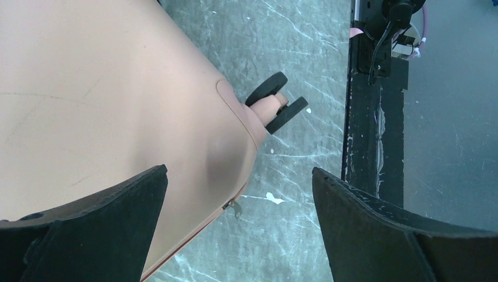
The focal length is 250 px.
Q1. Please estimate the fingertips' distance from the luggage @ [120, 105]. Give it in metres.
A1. 0.124 metres

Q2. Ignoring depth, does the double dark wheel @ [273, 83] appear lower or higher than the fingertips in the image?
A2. higher

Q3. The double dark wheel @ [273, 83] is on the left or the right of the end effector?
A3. right

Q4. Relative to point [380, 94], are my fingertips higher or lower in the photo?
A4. lower

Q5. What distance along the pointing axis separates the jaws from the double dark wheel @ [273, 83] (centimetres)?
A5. 13.3 centimetres

